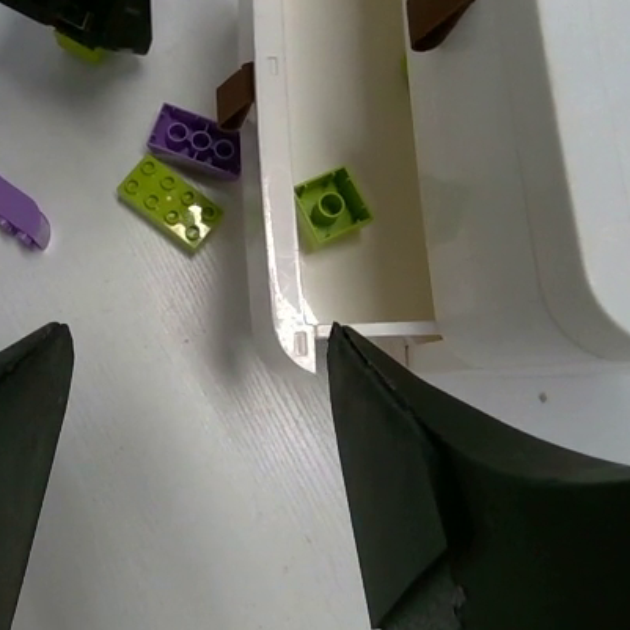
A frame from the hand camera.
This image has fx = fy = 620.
Input: Is the fingertip distance to the curved purple brick at (10, 203) shorter than 15 cm? Reply YES or NO.
Output: NO
